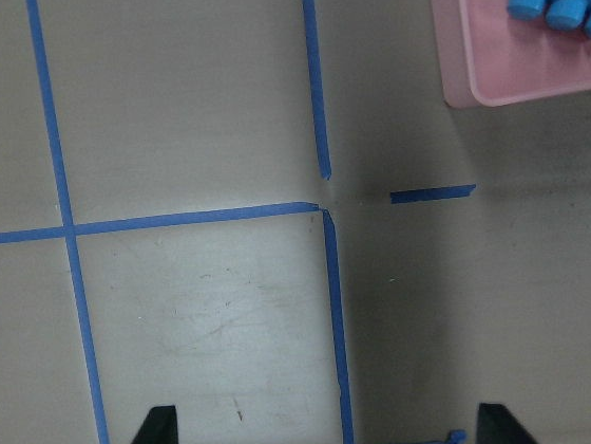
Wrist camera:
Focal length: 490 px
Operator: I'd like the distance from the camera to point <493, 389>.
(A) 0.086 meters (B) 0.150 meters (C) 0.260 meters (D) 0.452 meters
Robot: D
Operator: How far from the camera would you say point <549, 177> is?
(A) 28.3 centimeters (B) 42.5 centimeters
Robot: B
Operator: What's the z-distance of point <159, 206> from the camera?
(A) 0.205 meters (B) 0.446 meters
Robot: B
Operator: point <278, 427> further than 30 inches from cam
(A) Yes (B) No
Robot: B
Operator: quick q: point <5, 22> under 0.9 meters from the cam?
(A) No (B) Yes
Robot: B
